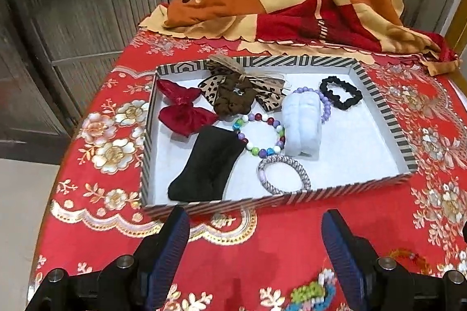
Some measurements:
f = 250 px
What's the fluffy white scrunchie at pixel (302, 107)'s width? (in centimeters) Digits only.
4.6

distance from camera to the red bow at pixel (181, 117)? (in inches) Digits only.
11.9

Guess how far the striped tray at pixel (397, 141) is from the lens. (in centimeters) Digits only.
31.1

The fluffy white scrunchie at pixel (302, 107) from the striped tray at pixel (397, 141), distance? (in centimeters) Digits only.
14.7

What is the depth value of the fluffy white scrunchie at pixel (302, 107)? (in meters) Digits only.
0.301

